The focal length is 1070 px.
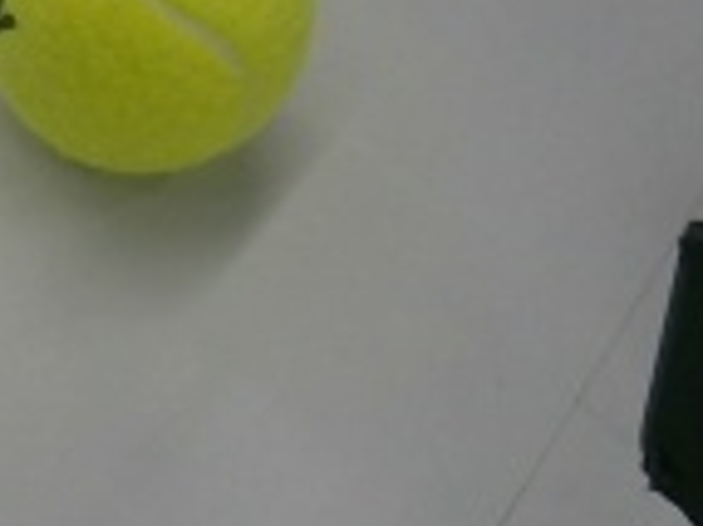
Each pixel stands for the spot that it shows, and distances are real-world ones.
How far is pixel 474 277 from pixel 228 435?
0.072 metres

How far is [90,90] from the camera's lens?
0.622 feet

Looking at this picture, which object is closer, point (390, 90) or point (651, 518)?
point (651, 518)

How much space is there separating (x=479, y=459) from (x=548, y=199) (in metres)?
0.075

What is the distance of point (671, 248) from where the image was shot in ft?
0.892

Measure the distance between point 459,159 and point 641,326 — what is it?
5.7 centimetres

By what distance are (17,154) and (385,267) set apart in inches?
3.28

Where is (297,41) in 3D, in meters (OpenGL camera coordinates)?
(-0.011, 0.041, -0.206)

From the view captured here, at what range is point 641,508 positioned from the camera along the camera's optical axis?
226 millimetres

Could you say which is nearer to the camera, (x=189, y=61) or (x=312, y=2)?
(x=189, y=61)

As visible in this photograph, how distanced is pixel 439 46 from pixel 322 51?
33mm

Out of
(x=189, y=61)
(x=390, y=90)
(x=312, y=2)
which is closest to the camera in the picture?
(x=189, y=61)

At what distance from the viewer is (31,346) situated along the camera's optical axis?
198 millimetres

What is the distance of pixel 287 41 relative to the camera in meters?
0.202

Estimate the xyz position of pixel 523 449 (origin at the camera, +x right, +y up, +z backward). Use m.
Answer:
(0.034, -0.039, -0.224)

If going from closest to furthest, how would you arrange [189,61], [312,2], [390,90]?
1. [189,61]
2. [312,2]
3. [390,90]

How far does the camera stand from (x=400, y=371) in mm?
225

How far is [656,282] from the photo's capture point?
0.264 metres

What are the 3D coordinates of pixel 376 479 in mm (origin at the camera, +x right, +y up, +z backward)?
(4, -42, -208)

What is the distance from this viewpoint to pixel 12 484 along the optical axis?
0.596 ft

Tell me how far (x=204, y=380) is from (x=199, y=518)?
0.029m

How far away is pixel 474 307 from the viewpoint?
0.241 metres
